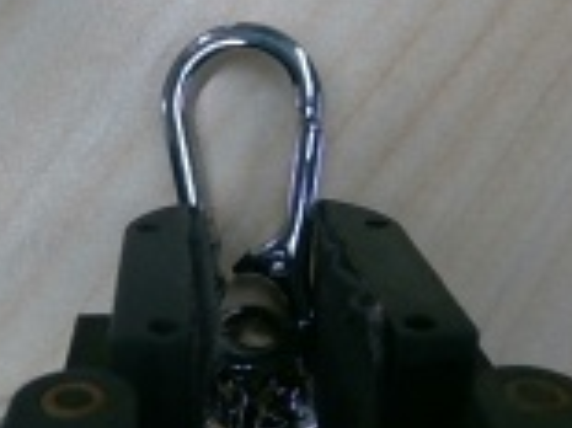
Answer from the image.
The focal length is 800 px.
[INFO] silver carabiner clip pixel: x=245, y=123
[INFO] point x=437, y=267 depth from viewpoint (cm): 11.3
